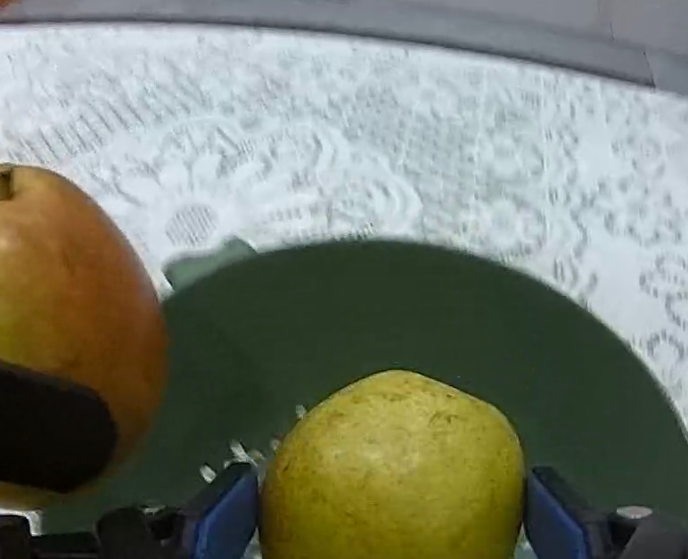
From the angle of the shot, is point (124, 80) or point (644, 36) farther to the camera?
point (644, 36)

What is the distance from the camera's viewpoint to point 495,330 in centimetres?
24.9

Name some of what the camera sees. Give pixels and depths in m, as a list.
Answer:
- greener pear (390, 505): 0.122 m
- dark green bowl (626, 382): 0.214 m

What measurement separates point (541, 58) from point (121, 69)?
1217mm

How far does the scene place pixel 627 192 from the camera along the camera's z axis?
41.9 centimetres

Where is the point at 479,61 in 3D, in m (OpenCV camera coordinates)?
(0.113, -0.188, 0.547)

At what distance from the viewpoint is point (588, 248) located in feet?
1.237

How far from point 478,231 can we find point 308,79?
212 millimetres

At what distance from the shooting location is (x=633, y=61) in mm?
1521

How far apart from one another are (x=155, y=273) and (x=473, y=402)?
0.253 metres

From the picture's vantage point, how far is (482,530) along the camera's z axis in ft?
0.410

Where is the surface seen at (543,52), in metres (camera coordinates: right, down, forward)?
(0.478, -0.563, 1.522)

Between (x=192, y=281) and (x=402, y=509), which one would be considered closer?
(x=402, y=509)

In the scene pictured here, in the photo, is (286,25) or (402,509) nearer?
(402,509)

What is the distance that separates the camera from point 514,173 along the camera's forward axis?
1.401 feet

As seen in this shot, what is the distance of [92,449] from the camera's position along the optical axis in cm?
10.7

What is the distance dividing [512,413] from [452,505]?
0.474ft

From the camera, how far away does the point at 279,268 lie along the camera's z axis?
0.248 metres
